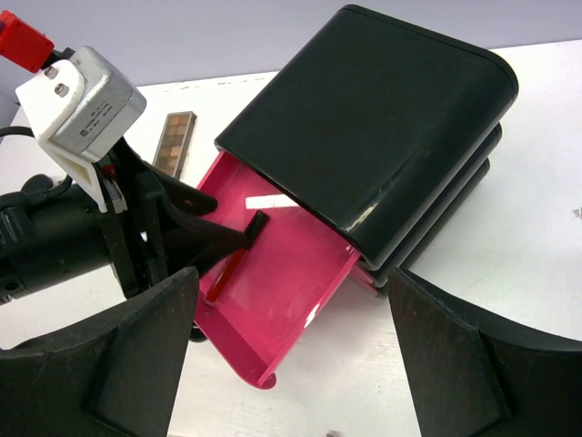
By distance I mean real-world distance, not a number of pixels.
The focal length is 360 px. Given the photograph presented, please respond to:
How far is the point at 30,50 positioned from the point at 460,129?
276mm

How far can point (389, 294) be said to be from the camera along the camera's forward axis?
14.6 centimetres

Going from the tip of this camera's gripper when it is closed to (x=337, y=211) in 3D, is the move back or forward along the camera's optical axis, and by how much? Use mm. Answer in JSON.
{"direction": "forward", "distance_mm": 117}

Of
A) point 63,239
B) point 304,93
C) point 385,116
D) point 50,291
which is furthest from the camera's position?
point 50,291

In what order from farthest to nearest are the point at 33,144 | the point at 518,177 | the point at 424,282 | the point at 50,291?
the point at 33,144 > the point at 50,291 > the point at 518,177 > the point at 424,282

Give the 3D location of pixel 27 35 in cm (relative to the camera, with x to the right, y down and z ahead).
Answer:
(-12.7, -8.8, 16.8)

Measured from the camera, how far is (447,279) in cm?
39.6

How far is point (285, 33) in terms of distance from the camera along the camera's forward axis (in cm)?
52.8

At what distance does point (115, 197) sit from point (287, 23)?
0.425 metres

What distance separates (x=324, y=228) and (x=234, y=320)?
0.122 metres

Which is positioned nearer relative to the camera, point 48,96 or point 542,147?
point 48,96

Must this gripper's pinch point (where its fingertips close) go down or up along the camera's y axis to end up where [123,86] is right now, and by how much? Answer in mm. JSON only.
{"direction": "up", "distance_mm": 87}

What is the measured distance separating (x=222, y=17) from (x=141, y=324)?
1.770 feet

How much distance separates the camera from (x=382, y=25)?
32.2cm

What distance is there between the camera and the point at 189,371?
43.5cm

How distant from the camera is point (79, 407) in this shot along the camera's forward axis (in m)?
0.068

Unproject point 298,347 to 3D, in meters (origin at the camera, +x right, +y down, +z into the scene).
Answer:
(0.004, 0.145, 0.412)

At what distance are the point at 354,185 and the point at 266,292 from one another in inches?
5.11

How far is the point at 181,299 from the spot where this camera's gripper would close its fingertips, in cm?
4.4

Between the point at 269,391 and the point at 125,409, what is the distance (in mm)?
347

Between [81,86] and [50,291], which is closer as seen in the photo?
[81,86]

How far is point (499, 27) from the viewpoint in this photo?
470 millimetres

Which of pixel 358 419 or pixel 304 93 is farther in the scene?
pixel 358 419

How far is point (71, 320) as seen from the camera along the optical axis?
513mm

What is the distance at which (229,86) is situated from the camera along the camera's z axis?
2.009 ft

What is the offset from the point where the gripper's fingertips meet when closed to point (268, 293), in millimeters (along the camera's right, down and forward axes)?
(-22, 43, 179)

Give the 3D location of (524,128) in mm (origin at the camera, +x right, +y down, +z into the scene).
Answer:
(285, -115, 441)
